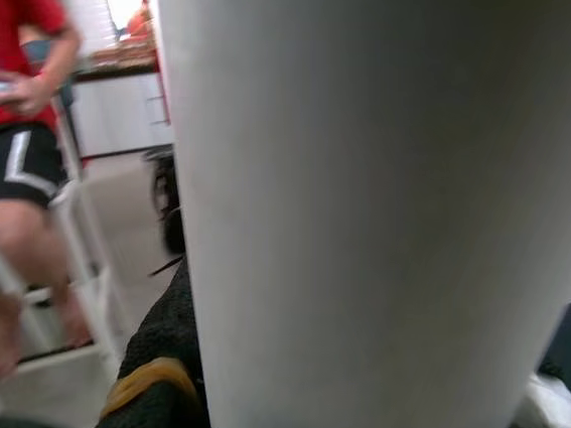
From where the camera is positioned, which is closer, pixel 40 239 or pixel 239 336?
pixel 239 336

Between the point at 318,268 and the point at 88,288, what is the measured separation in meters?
1.08

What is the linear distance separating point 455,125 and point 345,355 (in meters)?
0.03

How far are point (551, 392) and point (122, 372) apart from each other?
0.225 ft

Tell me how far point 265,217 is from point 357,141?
14 millimetres

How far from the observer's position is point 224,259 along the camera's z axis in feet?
0.19

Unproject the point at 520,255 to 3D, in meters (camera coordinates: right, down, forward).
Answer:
(0.029, 0.005, 0.051)

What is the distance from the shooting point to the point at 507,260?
2.00 inches

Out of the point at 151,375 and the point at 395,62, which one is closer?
the point at 395,62

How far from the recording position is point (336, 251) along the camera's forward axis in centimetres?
4.8

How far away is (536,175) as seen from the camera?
4.5 centimetres

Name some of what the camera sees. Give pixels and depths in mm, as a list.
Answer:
- leg [377, 206]: 45 mm
- red shirt [9, 48]: 939 mm

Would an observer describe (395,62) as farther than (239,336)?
No

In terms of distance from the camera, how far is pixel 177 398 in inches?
2.40

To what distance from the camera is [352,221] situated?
0.151 feet

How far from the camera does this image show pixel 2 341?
0.99 metres

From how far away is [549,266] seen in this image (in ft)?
0.17

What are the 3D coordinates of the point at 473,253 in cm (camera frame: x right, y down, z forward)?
(2.3, 0.5, 4.9)
